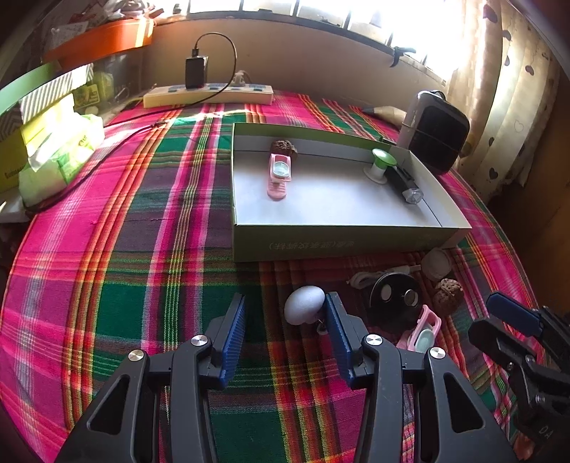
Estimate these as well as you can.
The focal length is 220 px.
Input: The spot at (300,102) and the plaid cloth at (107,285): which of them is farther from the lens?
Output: spot at (300,102)
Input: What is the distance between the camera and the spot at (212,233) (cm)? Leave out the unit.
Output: 15.3
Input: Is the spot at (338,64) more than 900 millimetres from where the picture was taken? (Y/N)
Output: N
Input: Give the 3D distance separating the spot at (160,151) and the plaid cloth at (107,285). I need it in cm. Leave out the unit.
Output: 16.6
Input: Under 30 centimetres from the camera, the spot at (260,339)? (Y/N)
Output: Y
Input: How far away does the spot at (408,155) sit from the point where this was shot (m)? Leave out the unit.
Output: 0.257
